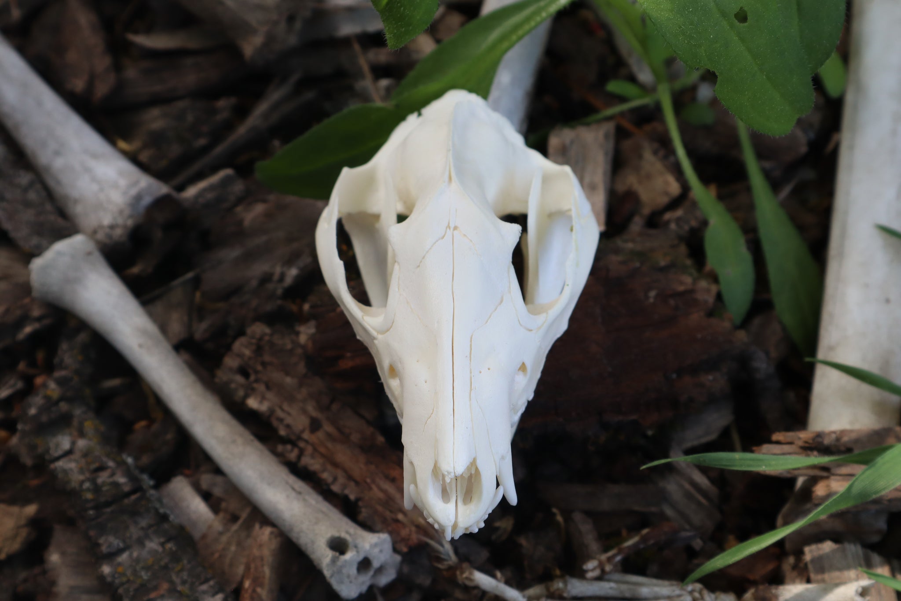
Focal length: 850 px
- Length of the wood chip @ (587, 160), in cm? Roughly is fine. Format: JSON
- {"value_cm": 3}
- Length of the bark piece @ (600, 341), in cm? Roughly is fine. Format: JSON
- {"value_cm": 10}
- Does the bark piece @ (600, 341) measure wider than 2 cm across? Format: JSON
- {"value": true}
